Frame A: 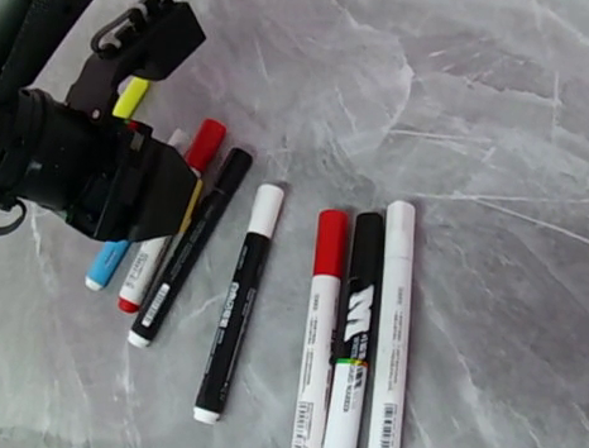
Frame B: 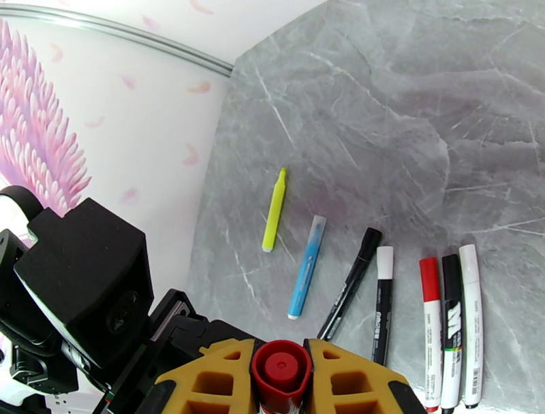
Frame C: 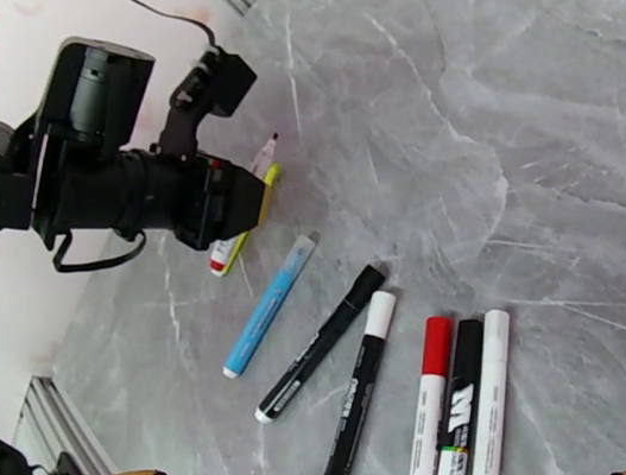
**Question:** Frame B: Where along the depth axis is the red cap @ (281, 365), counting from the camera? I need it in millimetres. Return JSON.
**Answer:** {"estimate_mm": 70}

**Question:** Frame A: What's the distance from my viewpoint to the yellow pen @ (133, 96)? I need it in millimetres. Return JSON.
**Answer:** {"estimate_mm": 440}

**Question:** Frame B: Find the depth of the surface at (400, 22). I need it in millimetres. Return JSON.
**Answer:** {"estimate_mm": 290}

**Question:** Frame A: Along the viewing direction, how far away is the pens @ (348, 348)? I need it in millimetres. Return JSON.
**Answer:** {"estimate_mm": 259}

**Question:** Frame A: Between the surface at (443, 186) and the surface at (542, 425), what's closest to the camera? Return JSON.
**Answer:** {"estimate": "surface at (542, 425)"}

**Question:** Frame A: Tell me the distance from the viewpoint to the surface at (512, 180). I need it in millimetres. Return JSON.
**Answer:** {"estimate_mm": 271}

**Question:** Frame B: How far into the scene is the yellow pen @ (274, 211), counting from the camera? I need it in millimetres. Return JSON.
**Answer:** {"estimate_mm": 412}

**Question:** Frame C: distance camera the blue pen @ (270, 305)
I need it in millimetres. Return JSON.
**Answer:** {"estimate_mm": 412}

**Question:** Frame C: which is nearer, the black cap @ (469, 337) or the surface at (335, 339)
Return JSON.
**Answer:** {"estimate": "black cap @ (469, 337)"}

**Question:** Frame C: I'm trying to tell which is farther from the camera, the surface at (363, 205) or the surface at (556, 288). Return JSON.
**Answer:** {"estimate": "surface at (363, 205)"}

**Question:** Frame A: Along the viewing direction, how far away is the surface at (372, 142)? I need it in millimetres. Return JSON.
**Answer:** {"estimate_mm": 321}

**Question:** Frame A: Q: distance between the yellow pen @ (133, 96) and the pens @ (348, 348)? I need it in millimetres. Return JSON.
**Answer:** {"estimate_mm": 300}

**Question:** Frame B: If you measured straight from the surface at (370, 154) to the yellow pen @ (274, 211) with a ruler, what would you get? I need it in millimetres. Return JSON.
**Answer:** {"estimate_mm": 163}

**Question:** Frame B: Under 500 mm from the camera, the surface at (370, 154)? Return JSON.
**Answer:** {"estimate": true}

